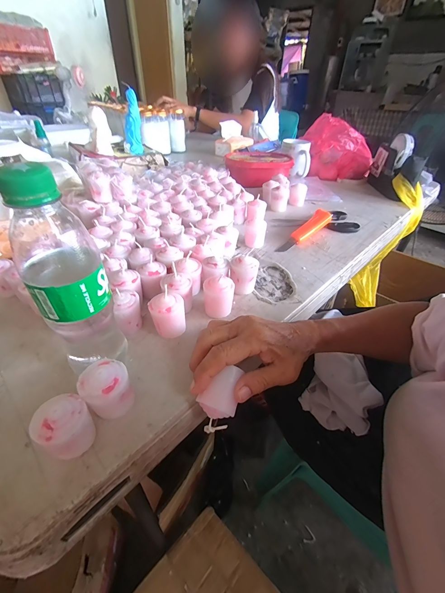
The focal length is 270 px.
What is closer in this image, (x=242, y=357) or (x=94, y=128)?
(x=242, y=357)

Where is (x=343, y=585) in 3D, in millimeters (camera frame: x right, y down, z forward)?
(313, 747, 691)

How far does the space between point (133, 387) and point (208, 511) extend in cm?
60.9

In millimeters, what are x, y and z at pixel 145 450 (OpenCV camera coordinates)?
(-66, 133, 230)

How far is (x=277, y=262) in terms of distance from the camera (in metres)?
0.445

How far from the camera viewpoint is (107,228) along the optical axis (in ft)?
1.411

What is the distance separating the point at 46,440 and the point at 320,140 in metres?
0.955

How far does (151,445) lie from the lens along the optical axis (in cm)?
23.4

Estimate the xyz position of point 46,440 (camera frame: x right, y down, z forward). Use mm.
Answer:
(-125, 102, 190)

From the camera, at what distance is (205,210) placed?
51.0 cm

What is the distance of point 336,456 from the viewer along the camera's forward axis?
1.352 feet

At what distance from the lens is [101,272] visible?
20.7 centimetres

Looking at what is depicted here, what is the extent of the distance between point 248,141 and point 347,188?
1.570ft

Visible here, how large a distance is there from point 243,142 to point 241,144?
24mm

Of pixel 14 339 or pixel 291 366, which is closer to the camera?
pixel 291 366

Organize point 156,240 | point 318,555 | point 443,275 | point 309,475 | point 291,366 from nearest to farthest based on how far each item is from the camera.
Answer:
point 291,366 < point 156,240 < point 309,475 < point 318,555 < point 443,275

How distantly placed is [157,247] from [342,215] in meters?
0.420

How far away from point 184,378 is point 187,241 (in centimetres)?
21.1

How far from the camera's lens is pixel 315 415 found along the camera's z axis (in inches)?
16.74

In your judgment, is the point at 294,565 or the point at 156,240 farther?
the point at 294,565

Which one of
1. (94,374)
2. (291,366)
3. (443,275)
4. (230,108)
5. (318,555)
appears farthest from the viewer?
(230,108)

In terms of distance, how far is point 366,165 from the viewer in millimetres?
789

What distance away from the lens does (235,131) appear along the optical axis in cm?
103.9
